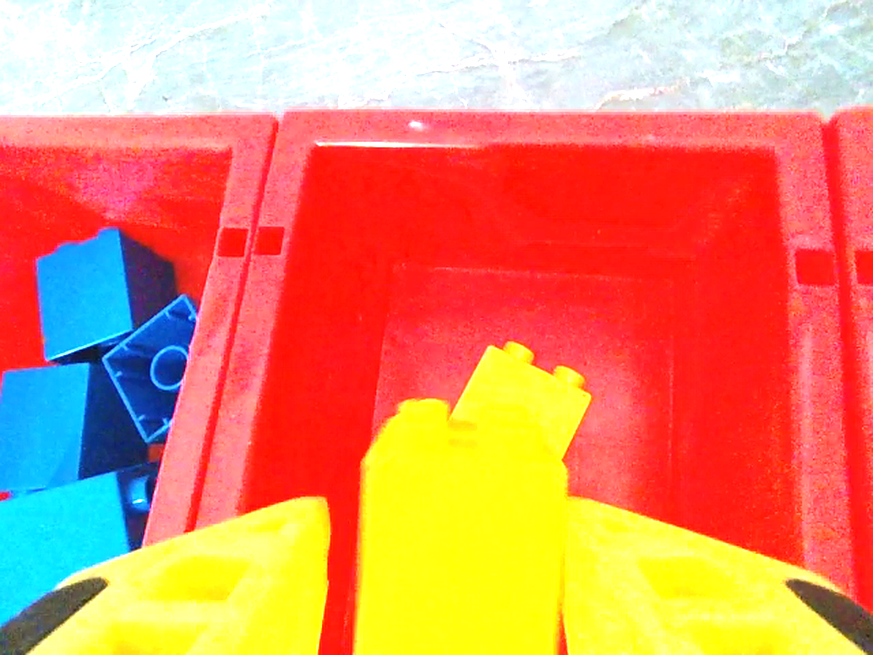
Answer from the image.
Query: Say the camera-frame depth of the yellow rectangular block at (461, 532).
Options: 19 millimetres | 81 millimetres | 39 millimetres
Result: 81 millimetres
